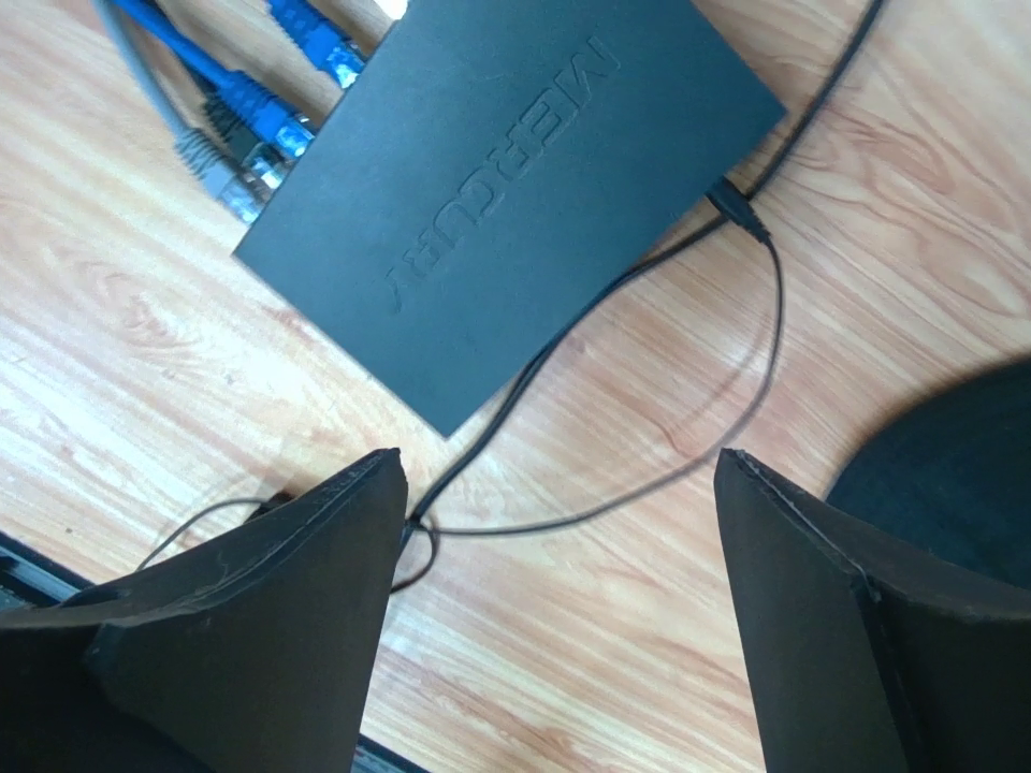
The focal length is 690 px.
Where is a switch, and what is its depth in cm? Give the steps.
Pixel: (511, 193)
Endpoints: (381, 44), (611, 282)
Span in pixels = sqrt((611 - 381)^2 + (282 - 44)^2) = 331 px
Actual span ≈ 9.8 cm
Depth = focal length * actual span / span in pixels = 690 * 9.8 / 331 = 20.4 cm
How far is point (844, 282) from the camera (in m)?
0.236
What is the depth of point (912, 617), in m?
0.065
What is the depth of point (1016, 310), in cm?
23.2
